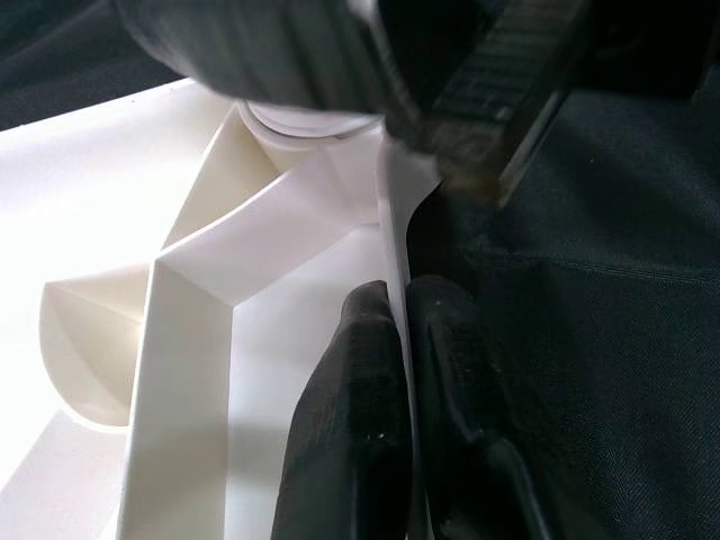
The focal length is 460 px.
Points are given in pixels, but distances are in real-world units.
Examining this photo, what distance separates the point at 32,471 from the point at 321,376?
0.138 meters

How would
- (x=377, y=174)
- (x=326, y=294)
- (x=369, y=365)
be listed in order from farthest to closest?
(x=326, y=294) > (x=377, y=174) > (x=369, y=365)

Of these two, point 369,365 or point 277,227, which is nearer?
point 369,365

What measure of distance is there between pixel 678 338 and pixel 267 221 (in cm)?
10.5

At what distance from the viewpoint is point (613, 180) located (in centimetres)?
12.9

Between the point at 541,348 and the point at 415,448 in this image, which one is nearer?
the point at 415,448

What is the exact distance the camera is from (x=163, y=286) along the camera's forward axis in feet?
0.400

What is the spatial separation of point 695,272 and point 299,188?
0.100 m

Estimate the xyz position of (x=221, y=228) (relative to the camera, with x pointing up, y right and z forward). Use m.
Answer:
(0.010, -0.037, 0.120)

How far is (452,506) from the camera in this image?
6.0 centimetres

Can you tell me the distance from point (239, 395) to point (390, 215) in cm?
7.3

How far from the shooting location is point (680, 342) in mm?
105

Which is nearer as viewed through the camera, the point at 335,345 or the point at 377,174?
the point at 335,345

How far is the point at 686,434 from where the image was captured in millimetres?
96

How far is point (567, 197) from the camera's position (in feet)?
0.428

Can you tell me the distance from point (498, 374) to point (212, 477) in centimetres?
8.5

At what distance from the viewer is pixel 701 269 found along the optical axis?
0.111m

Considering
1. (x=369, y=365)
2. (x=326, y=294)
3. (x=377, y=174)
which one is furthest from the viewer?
(x=326, y=294)

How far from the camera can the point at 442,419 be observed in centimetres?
6.1

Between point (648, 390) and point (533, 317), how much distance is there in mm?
29

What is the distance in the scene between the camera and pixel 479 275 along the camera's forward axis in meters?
0.128

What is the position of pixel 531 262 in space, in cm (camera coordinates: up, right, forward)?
(0.2, 4.5, 12.4)

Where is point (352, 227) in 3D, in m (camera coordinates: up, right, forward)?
(0.012, -0.003, 0.139)
